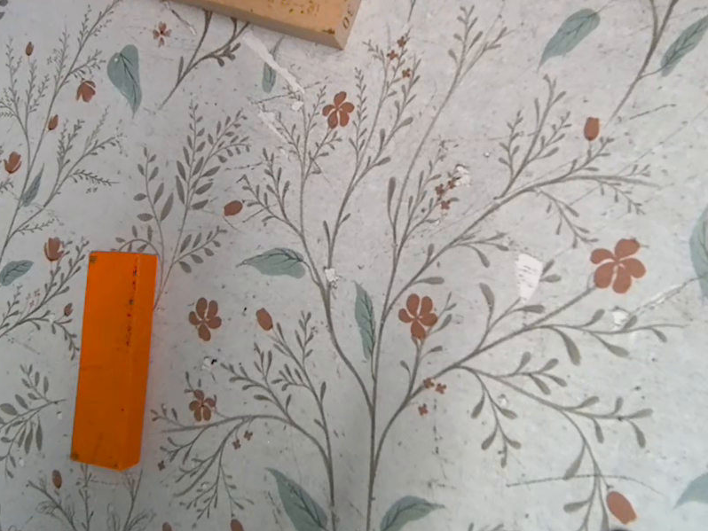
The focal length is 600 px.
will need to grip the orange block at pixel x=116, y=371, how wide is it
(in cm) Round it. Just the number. 3
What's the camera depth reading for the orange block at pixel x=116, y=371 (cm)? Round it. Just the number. 26
